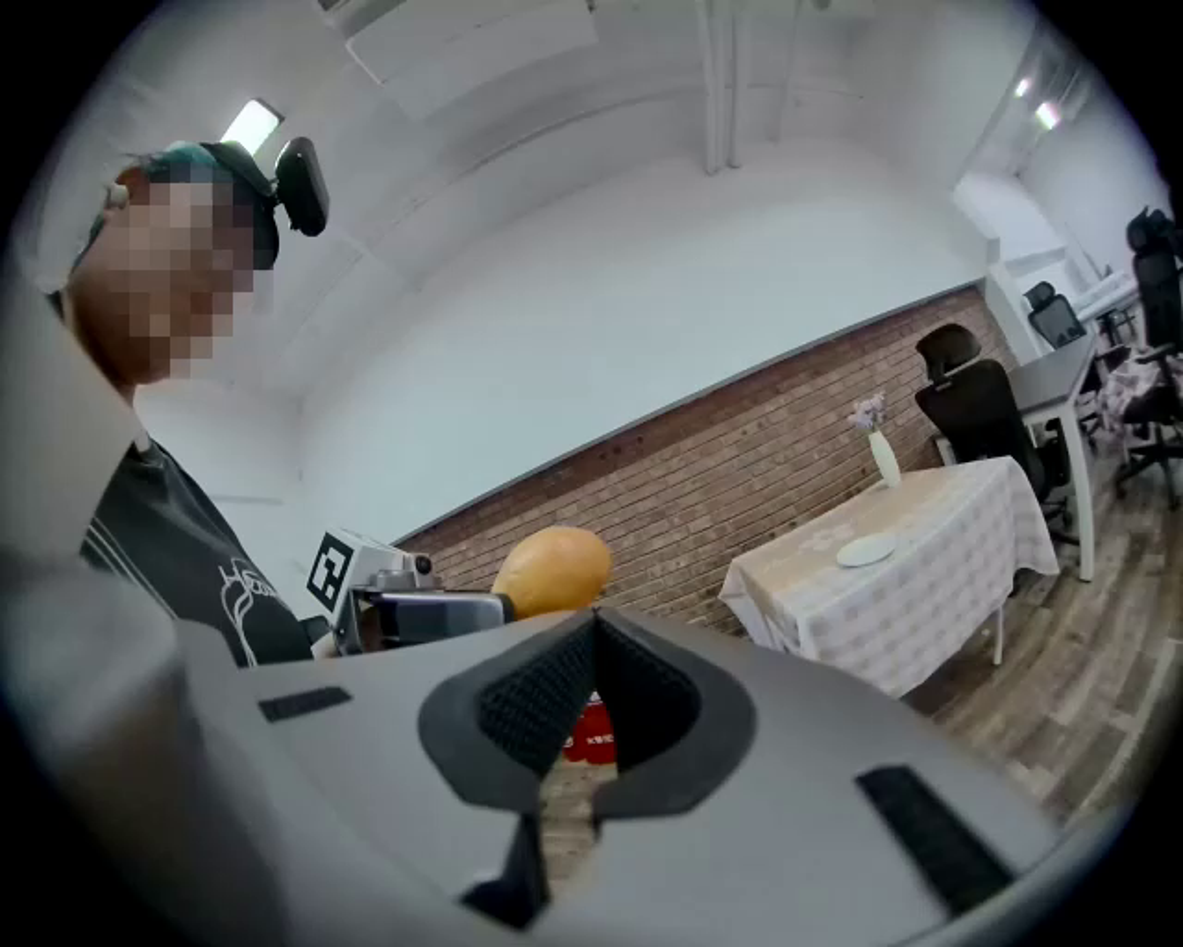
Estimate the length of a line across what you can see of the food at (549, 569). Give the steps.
True size: about 7.8 cm
Edges: (496, 579), (611, 559)
Size in the image = sqrt((611 - 496)^2 + (579 - 559)^2) = 117 px
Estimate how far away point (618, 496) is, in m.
1.306
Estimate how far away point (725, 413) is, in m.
1.226
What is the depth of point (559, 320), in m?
1.312
